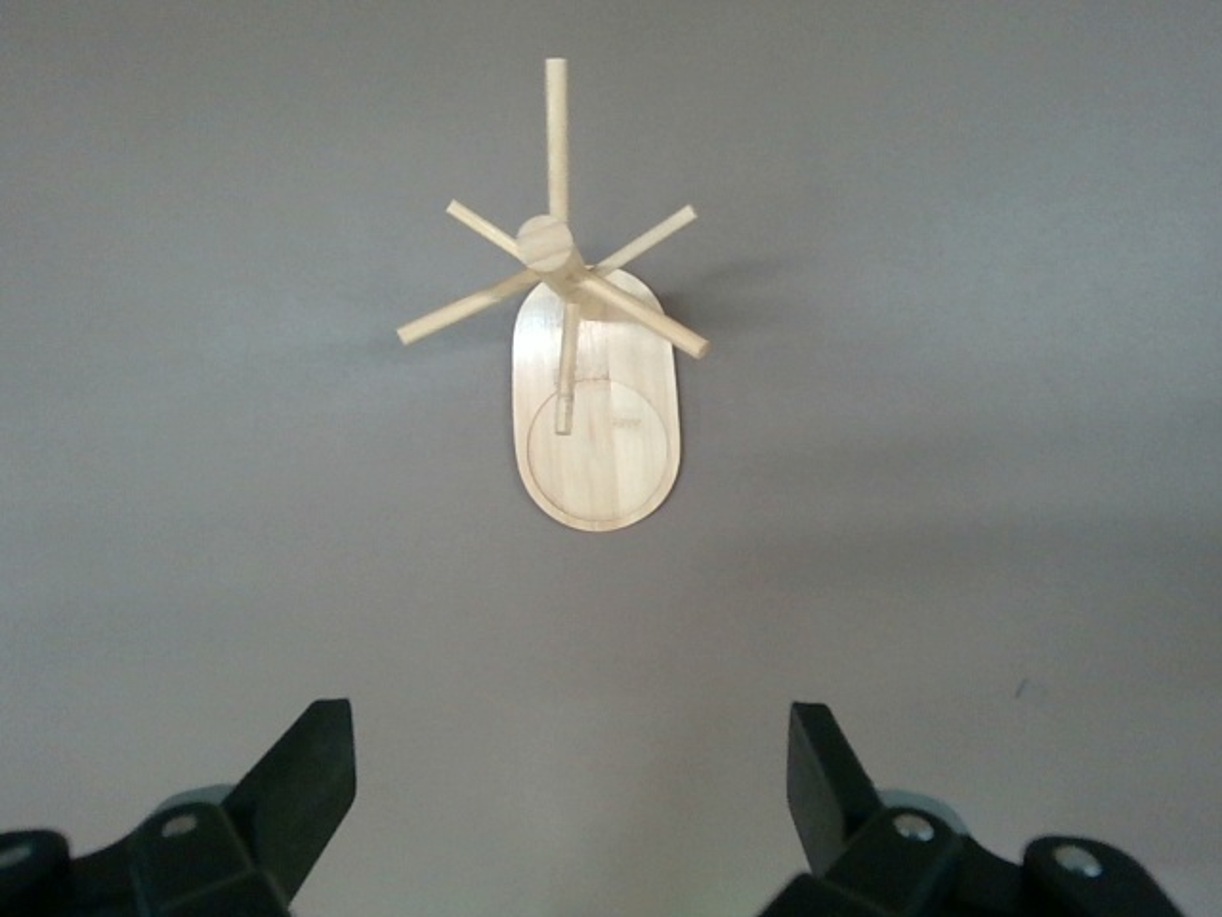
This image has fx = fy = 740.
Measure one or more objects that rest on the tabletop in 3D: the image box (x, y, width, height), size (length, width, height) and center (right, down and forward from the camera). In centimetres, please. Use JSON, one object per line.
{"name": "wooden mug rack", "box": [399, 59, 309, 472], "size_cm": [23.6, 21.5, 28.8], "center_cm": [-1.6, -5.9, 47.7]}

